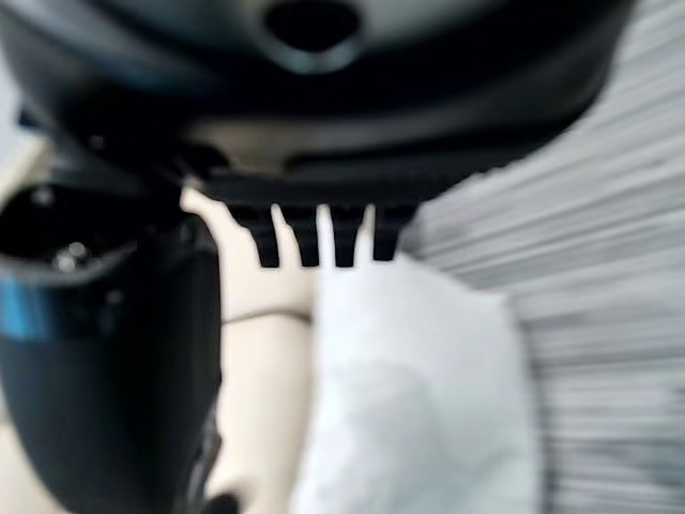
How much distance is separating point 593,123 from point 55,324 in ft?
2.82

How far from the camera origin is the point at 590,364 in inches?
19.43

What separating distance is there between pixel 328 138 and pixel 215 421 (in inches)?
3.56

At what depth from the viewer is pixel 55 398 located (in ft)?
0.20

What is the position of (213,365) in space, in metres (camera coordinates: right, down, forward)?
(-0.036, 0.028, 0.091)

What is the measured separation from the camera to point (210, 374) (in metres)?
0.09

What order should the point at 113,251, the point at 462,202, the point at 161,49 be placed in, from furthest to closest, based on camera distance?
1. the point at 462,202
2. the point at 113,251
3. the point at 161,49

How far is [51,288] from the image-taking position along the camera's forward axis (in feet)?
0.17

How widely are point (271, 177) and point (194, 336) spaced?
4.5 centimetres

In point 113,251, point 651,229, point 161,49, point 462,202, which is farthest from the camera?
point 462,202

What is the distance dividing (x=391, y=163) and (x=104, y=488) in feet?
0.32

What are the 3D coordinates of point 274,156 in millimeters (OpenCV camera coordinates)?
(-12, -20, 58)

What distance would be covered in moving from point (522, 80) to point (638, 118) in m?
0.79

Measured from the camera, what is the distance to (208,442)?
0.09 meters

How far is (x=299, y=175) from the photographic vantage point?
0.06 metres

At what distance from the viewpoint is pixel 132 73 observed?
0.144 feet

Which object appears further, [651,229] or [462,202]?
[462,202]

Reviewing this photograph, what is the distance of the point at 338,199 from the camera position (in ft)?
0.26

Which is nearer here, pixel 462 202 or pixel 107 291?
pixel 107 291

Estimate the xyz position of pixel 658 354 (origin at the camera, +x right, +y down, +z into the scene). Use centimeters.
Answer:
(43.7, 12.0, 44.2)

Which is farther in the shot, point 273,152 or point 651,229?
point 651,229

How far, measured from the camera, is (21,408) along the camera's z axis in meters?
0.06
